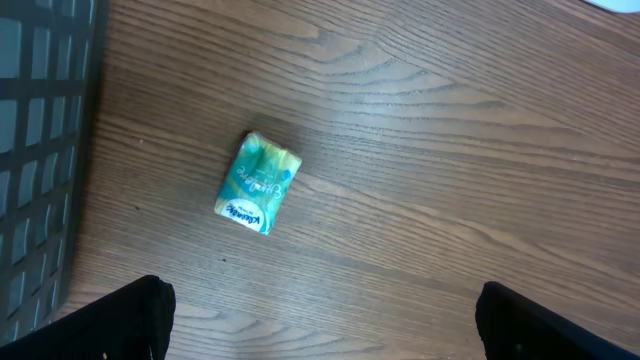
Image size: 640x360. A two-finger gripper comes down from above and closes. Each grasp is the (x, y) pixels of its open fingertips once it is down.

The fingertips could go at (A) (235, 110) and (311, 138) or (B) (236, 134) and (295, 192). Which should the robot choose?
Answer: B

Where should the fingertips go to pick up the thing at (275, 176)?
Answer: [[220, 161], [294, 195]]

